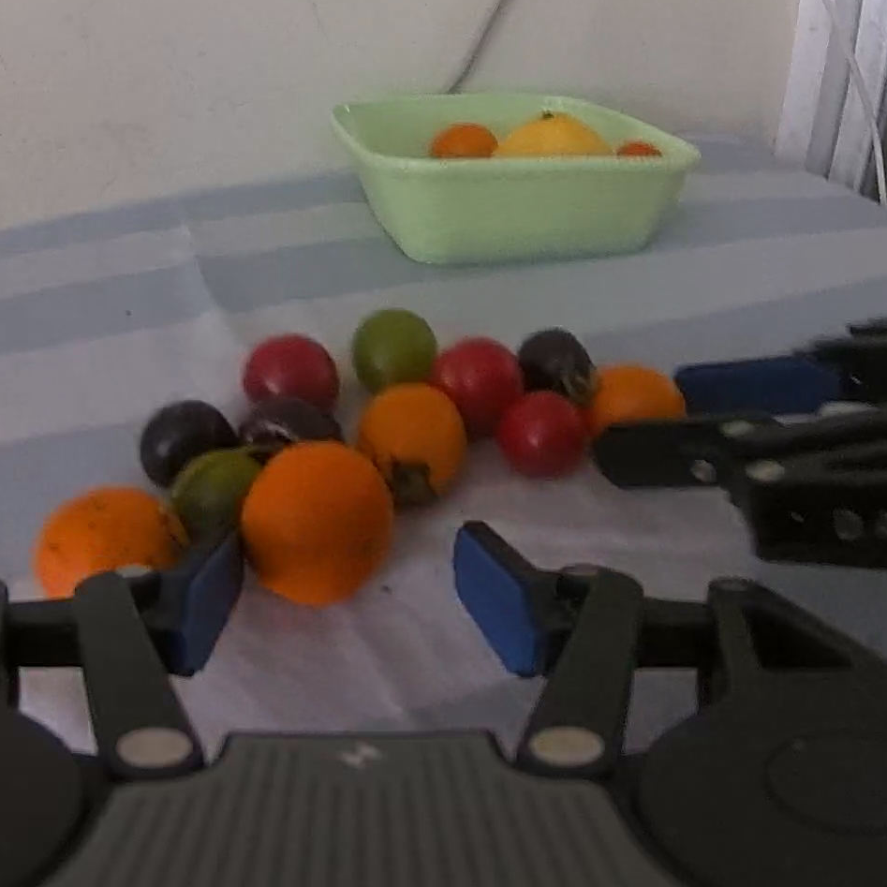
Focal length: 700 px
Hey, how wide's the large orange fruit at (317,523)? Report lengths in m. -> 0.034 meters
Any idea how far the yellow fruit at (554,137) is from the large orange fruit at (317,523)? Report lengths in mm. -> 245 millimeters
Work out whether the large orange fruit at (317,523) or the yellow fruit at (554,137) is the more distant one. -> the yellow fruit
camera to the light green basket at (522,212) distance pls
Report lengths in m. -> 0.304 meters
